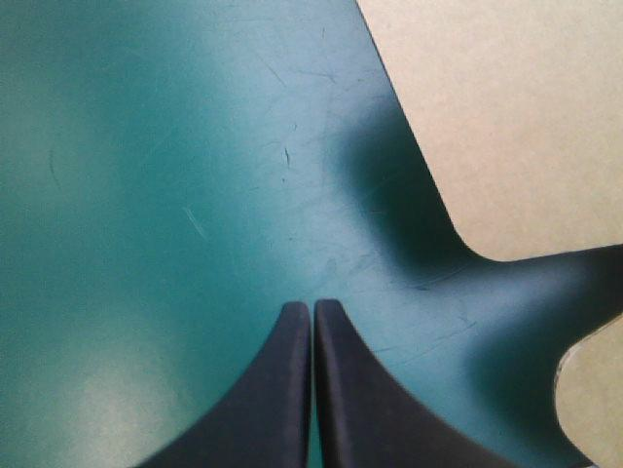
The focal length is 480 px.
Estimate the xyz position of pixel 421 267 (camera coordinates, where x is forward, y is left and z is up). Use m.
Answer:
(0.217, -0.051, -0.026)

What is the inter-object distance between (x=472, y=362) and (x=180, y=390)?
126 mm

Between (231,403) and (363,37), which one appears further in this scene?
(363,37)

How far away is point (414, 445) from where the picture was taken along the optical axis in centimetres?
6.2

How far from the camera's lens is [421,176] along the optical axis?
0.226 m

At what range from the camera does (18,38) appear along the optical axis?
253mm

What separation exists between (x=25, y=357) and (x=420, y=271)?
0.592 ft

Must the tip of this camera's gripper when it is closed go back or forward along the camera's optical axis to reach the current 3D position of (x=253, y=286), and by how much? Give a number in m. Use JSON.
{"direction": "forward", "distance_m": 0.099}

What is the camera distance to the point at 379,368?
8.5 cm

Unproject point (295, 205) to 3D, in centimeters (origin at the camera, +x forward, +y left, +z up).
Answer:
(22.7, 0.6, 0.2)

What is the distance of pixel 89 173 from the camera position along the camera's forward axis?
0.235 metres

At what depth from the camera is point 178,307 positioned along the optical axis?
219 mm

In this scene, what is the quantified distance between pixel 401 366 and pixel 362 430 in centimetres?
15.1

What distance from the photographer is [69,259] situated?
0.742 ft

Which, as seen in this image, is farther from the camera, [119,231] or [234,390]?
[119,231]

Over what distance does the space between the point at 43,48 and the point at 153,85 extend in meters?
0.063

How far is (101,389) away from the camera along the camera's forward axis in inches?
8.37

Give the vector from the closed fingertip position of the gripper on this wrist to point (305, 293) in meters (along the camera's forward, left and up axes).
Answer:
(0.097, 0.003, -0.006)

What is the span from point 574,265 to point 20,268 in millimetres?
251

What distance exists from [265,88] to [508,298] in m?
0.151

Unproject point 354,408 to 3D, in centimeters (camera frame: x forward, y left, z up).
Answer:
(7.3, -0.7, -3.0)

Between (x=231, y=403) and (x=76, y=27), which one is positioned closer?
(x=231, y=403)

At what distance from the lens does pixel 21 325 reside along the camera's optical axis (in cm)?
22.1

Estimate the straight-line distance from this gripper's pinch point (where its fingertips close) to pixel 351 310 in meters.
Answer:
0.097

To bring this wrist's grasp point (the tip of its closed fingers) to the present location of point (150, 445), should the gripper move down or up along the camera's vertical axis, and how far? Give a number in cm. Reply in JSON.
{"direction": "down", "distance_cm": 6.8}
